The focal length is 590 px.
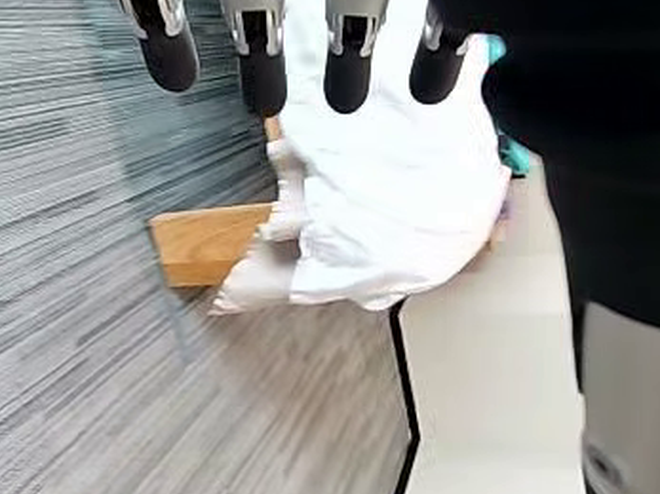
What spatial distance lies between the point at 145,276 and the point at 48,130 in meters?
0.258

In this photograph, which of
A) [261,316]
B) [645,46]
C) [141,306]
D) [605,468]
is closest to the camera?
[645,46]

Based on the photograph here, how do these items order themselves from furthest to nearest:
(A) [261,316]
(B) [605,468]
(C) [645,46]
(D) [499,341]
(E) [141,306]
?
(D) [499,341]
(A) [261,316]
(E) [141,306]
(B) [605,468]
(C) [645,46]

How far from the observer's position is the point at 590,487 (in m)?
0.095

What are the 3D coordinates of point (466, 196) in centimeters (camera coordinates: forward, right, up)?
(83.0, 19.4, 7.2)

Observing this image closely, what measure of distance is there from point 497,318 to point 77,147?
49.38 inches

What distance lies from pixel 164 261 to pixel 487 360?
1.114 meters

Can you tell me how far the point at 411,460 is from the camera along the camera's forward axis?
180.4 cm

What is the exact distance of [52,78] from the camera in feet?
2.679

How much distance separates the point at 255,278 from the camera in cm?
89.1

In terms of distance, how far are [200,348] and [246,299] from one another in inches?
7.53

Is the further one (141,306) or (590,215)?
(141,306)

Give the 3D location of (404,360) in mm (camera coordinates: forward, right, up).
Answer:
(1853, 232, -352)

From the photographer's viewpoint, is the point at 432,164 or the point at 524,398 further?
the point at 524,398

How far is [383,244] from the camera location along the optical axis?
0.805 metres

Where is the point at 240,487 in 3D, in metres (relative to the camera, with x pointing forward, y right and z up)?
(1.114, -0.162, -0.439)

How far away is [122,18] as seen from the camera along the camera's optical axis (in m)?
0.938

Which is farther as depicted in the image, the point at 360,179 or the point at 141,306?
the point at 141,306

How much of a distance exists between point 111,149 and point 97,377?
0.331 meters

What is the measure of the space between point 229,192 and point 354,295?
414 millimetres

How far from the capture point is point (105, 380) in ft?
2.836

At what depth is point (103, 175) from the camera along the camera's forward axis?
884mm

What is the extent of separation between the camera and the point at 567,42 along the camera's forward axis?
0.058 metres
